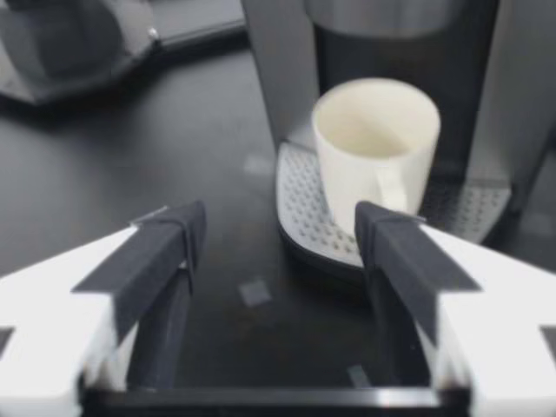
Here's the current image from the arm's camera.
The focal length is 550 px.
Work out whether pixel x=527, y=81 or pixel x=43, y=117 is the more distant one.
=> Pixel x=43, y=117.
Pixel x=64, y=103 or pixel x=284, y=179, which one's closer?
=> Pixel x=284, y=179.
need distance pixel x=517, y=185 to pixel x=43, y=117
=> 46.7 centimeters.
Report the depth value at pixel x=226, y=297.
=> 41.5 centimeters.
